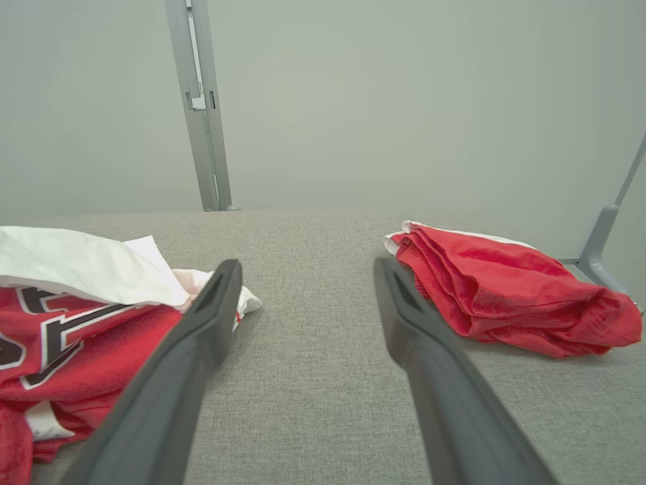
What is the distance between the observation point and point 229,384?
0.740ft

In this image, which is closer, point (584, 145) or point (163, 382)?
point (163, 382)

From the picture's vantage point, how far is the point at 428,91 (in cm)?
71.2

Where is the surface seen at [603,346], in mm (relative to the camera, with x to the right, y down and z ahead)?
(209, 78, 258)

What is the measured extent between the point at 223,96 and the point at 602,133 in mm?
854

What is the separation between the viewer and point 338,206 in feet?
2.731

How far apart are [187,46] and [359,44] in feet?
1.121

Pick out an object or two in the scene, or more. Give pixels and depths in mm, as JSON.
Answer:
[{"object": "garment", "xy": [0, 337], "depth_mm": 156}]

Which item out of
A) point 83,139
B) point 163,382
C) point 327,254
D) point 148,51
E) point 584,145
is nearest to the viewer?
point 163,382

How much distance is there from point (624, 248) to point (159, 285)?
1.237m

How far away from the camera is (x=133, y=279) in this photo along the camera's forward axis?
0.220m

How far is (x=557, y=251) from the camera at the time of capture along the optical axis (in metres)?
0.941

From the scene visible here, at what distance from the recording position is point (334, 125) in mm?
734

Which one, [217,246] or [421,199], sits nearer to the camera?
[217,246]

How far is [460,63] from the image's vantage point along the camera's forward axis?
689 millimetres

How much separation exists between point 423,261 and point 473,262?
0.038 metres

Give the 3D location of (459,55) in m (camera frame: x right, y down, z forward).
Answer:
(0.274, -0.377, 0.681)

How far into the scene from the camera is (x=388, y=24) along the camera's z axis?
644mm
